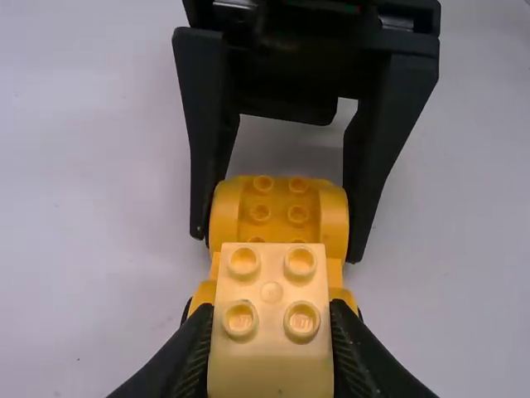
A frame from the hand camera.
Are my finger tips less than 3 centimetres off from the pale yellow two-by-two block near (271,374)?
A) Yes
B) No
A
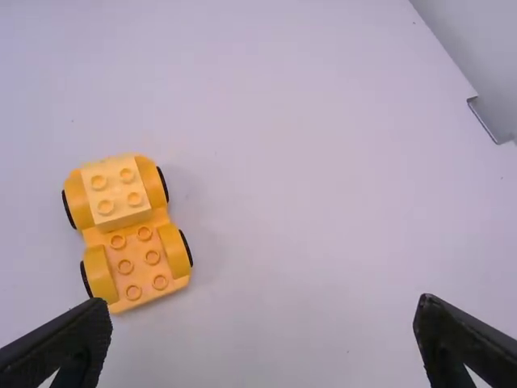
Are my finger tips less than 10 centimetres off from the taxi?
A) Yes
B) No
B
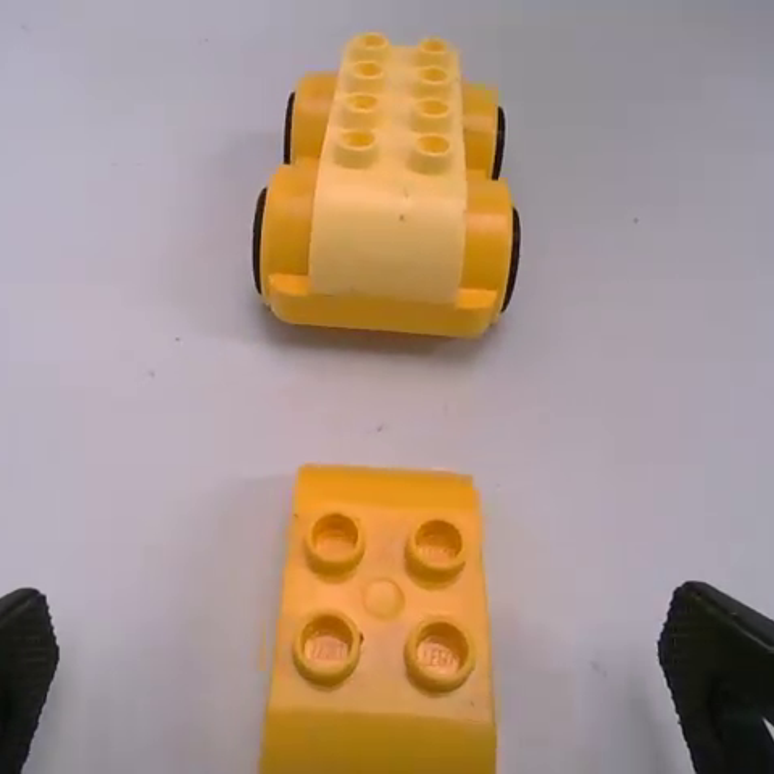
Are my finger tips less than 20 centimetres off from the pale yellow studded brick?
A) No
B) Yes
B
